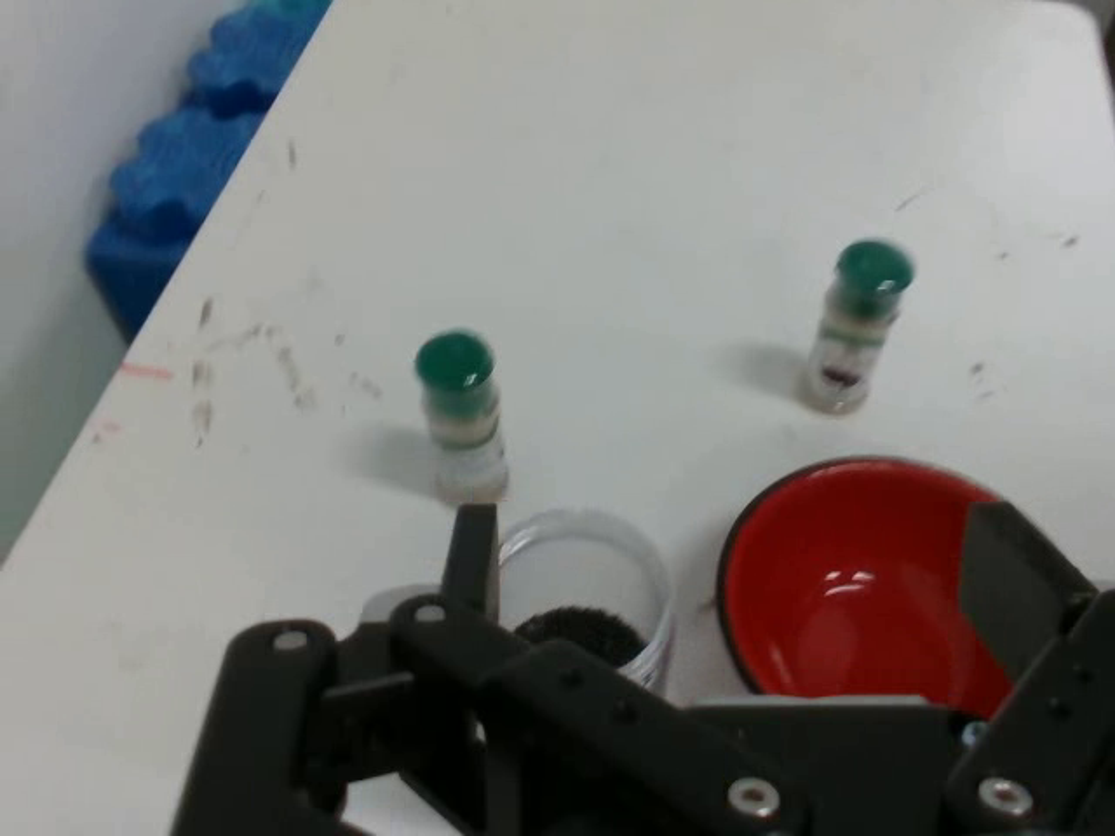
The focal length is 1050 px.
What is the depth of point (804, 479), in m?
0.484
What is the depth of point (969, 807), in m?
0.095
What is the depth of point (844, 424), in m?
0.577
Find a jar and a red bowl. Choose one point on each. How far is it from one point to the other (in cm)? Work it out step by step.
Jar: pixel (873, 269), depth ≈ 50.9 cm
Red bowl: pixel (838, 579), depth ≈ 50.3 cm
Offset in the image plane ≈ 15.0 cm
Depth offset = 50.9 − 50.3 = 0.6 cm
Straight-line distance = √(offset in the image plane² + depth offset²) = √(15.0² + 0.6²) = 15.0 cm
